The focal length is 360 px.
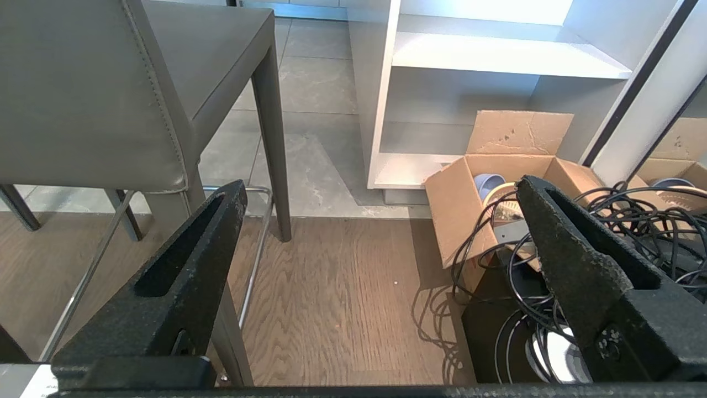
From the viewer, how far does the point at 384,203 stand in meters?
1.06

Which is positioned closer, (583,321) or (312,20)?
(583,321)

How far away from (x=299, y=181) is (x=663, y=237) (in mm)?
874

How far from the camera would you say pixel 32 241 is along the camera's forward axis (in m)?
0.87

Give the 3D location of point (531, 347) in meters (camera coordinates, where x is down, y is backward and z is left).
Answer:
(0.202, -0.484, -0.244)

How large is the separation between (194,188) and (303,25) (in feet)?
6.95

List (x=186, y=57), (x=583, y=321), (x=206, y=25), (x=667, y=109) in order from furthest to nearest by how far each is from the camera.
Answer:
(x=667, y=109) > (x=206, y=25) > (x=186, y=57) > (x=583, y=321)

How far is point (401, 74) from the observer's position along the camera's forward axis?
1.07 m

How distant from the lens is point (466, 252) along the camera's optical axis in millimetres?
696

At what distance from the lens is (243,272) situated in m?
0.85

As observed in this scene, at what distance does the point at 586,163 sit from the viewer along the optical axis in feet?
3.02

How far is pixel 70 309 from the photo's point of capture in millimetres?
630

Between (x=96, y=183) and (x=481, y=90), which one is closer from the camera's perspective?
(x=96, y=183)

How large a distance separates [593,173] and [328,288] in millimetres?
727

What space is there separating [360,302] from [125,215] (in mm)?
604

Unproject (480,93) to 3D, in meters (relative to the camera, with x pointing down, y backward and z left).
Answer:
(-0.343, -1.130, -0.403)

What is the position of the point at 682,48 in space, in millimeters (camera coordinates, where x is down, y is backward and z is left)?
(-300, -687, -644)

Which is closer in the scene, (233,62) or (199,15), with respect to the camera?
(233,62)

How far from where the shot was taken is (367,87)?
1.00 metres

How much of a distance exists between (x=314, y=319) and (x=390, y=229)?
333 millimetres

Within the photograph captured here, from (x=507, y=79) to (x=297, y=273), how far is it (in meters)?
0.86

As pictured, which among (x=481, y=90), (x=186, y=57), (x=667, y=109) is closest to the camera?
(x=186, y=57)

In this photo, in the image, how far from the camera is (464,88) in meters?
1.12
